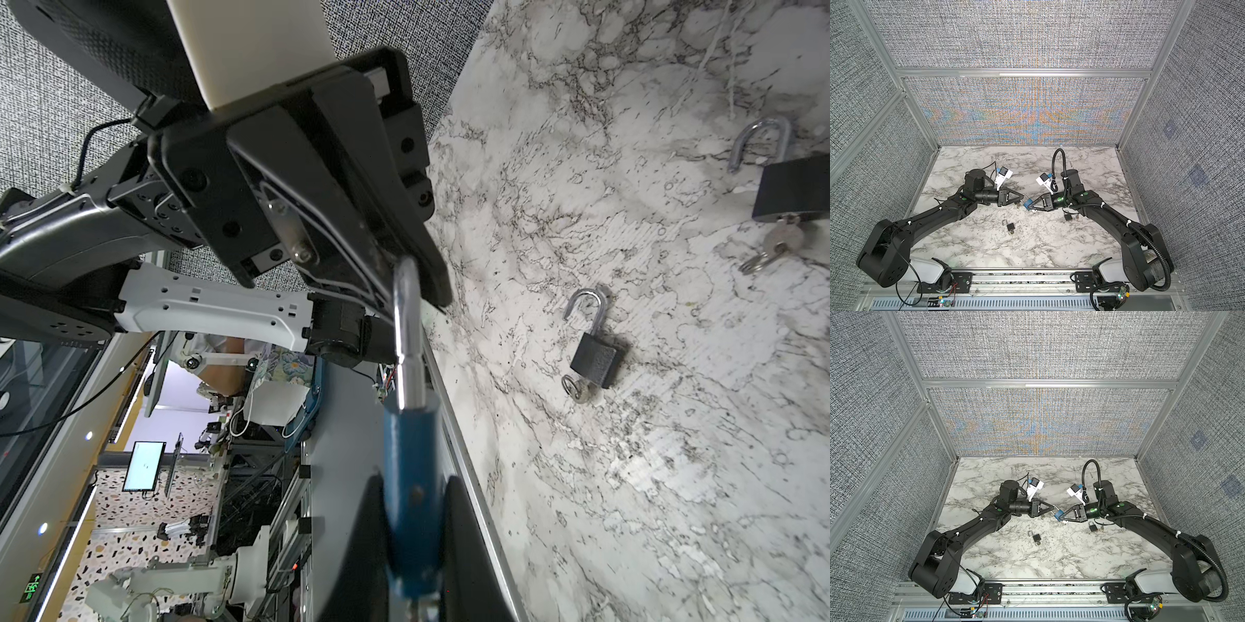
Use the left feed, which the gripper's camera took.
the blue padlock at pixel (411, 458) z distance from camera (mm): 73
point (642, 557) distance from viewpoint (mm): 210
point (408, 434) range from camera (mm): 73
depth at point (826, 568) (mm): 149
closer to camera (point (753, 91) vs point (88, 285)): point (753, 91)
depth reading for point (637, 491) (mm): 219
